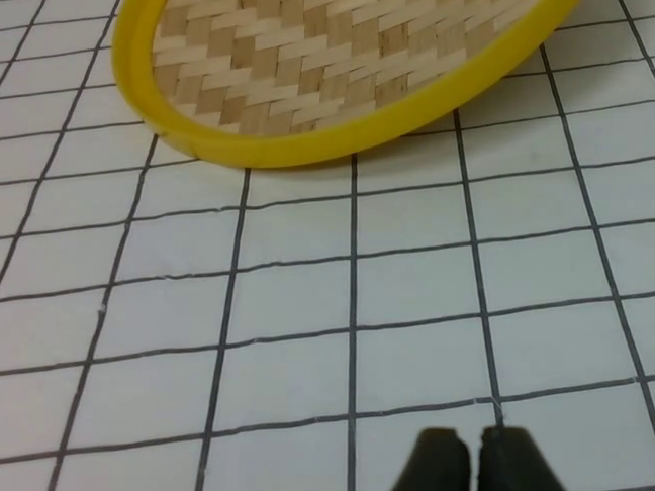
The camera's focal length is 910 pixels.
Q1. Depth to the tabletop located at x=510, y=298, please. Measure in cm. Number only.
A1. 32.3

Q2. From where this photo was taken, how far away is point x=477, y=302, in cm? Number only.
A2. 32.5

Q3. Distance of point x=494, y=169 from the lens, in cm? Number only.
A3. 38.2

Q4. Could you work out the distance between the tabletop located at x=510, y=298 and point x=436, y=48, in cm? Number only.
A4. 14.1

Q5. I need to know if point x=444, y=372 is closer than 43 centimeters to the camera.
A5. yes

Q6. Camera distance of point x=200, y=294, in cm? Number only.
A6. 35.6

